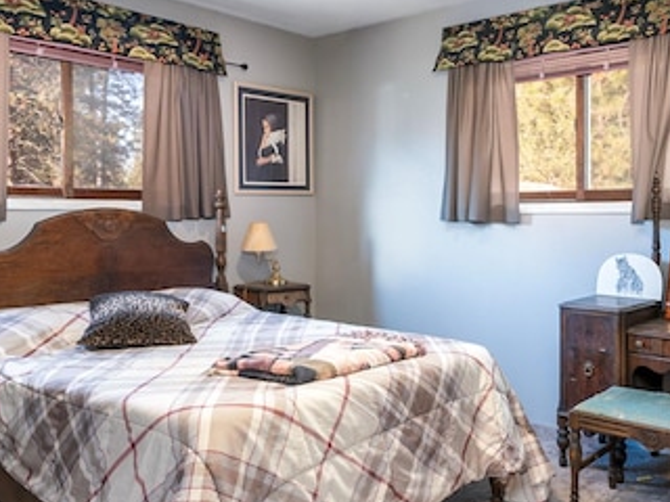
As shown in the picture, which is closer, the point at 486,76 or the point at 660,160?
the point at 660,160

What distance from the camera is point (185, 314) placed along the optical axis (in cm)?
324

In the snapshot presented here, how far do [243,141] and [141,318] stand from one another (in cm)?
189

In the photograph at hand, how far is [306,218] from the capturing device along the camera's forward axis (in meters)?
4.97

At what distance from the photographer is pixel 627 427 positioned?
98.7 inches

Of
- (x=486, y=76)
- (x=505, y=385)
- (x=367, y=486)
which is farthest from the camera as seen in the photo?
(x=486, y=76)

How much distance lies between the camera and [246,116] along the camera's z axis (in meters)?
4.52

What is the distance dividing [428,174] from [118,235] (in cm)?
200

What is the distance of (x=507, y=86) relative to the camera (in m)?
3.95

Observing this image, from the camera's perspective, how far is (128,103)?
392 cm

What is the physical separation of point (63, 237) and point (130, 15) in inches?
54.3

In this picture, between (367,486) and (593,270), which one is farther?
(593,270)

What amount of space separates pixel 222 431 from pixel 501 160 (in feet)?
9.14

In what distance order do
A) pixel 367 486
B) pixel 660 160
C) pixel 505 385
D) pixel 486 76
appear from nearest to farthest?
pixel 367 486 < pixel 505 385 < pixel 660 160 < pixel 486 76

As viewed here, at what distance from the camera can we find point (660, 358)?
9.78 ft

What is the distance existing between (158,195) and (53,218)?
696mm

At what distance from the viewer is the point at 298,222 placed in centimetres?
491

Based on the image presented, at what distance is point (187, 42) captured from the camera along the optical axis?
13.5 feet

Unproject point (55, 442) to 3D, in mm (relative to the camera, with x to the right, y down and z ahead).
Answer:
(-880, 604, 2071)

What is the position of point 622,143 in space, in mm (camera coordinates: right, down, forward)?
(1585, -592, 3646)

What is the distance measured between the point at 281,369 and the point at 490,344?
2295mm

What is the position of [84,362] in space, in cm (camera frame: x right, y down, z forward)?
(-97, 44, 255)

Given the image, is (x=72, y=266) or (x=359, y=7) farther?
(x=359, y=7)
